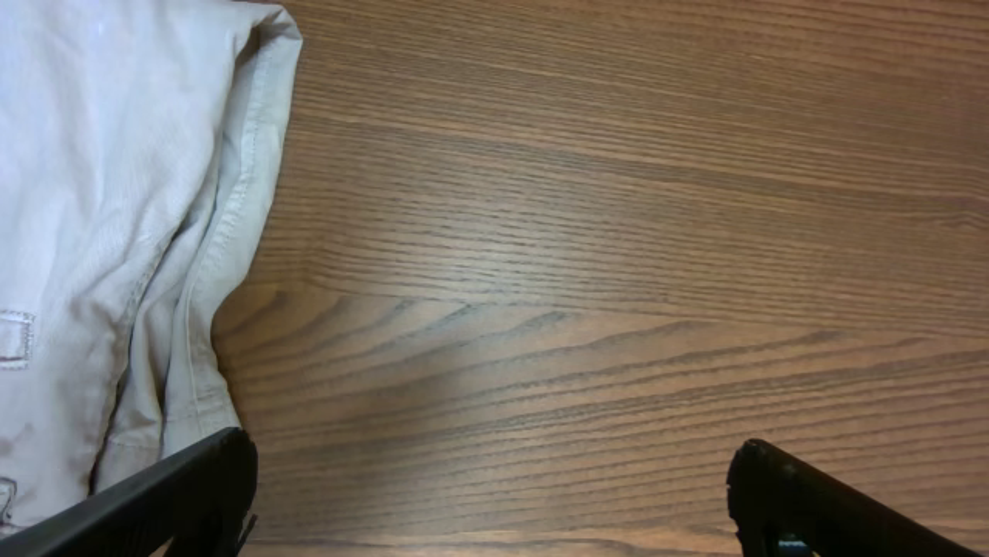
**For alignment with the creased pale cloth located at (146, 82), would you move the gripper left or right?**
left

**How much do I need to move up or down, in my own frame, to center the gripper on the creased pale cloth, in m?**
0.056 up

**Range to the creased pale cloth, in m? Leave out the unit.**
0.193

